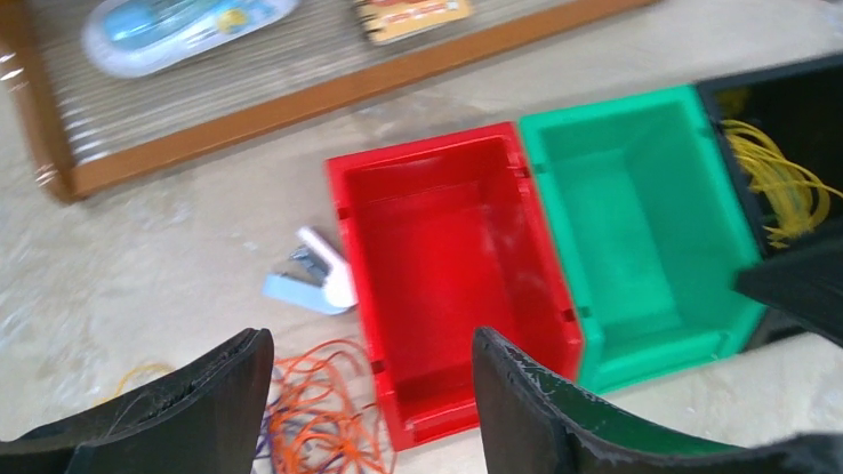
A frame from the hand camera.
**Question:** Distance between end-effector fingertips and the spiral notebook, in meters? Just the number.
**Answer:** 0.306

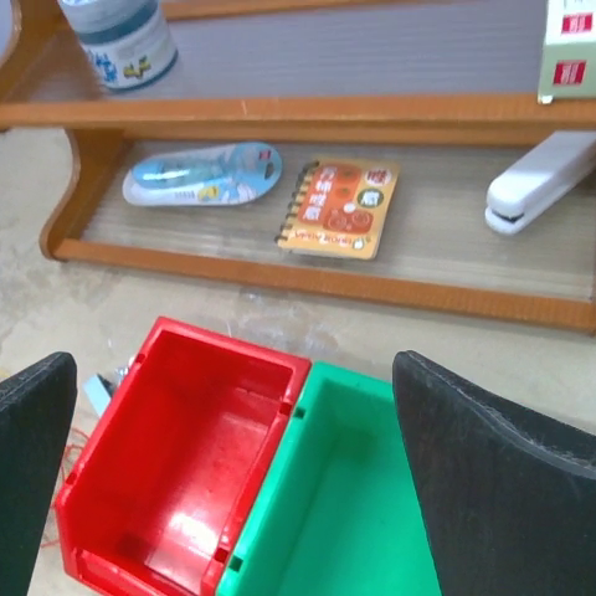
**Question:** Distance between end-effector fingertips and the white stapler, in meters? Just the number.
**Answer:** 0.341

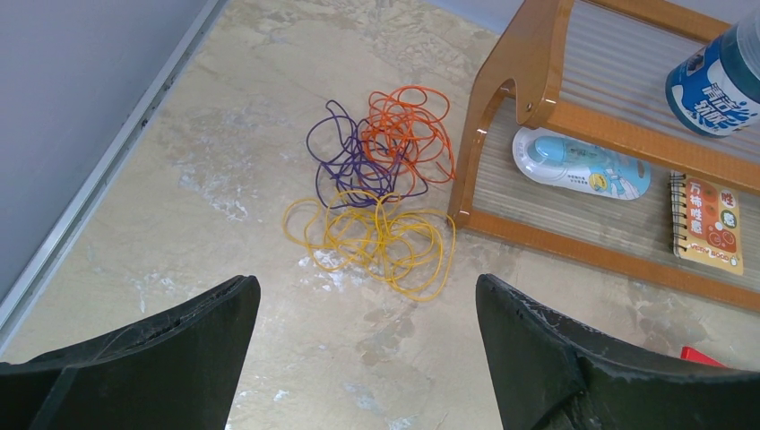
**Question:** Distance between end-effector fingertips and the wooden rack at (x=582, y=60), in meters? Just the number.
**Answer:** 0.259

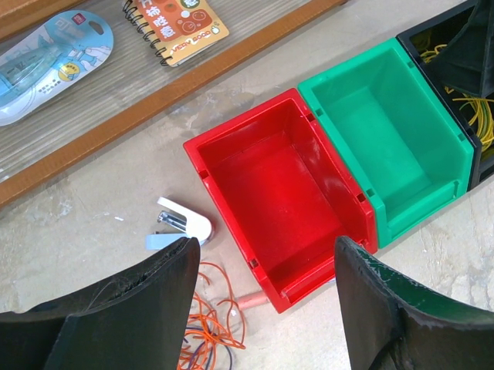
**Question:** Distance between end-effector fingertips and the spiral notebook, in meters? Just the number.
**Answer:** 0.325

